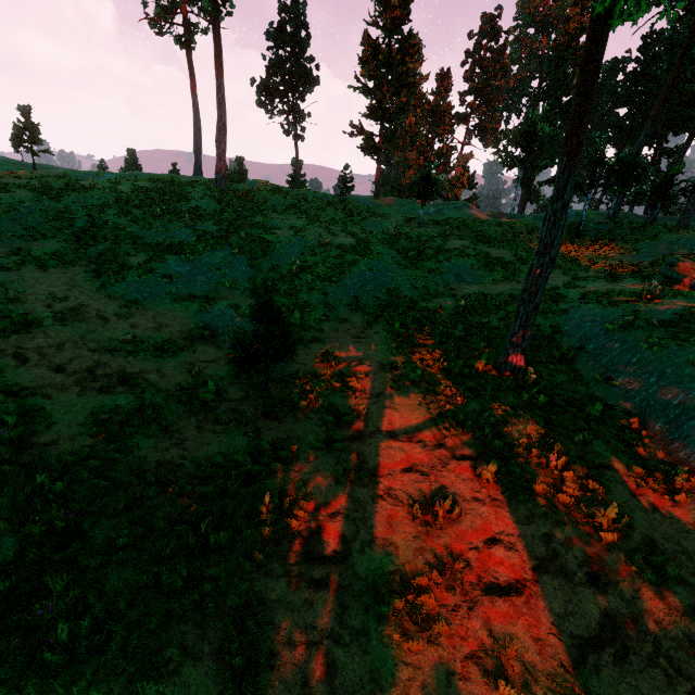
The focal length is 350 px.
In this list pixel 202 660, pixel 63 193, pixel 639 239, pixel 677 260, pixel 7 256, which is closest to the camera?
pixel 202 660

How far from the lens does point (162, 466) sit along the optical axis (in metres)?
7.33

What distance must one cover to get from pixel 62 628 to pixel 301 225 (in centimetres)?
2258

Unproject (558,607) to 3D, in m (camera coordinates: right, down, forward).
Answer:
(3.42, 4.21, 5.62)

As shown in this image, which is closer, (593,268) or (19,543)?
(19,543)

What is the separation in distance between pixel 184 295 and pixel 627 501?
15.6 metres

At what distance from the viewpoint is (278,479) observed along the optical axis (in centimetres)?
730

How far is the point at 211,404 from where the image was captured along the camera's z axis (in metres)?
9.23

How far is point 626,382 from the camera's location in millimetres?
10266

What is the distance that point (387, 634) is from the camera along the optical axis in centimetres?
505

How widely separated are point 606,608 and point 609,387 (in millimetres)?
6875

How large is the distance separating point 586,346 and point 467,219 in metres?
26.4

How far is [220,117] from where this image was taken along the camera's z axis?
85.9ft

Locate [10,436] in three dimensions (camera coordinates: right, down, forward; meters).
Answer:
(-6.81, 1.79, 7.02)

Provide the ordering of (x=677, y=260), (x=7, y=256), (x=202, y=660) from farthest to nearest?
(x=677, y=260) > (x=7, y=256) > (x=202, y=660)

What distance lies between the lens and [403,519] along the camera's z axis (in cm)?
682

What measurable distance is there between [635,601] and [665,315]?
9770 millimetres

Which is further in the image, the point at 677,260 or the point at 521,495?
the point at 677,260

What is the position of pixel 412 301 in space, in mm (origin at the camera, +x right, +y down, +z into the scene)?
(3138, -2241, 16875)

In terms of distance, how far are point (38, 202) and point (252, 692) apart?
85.3 ft

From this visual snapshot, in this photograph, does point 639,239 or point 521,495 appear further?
point 639,239

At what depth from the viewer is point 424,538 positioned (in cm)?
648

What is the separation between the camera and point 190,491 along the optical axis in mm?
6719
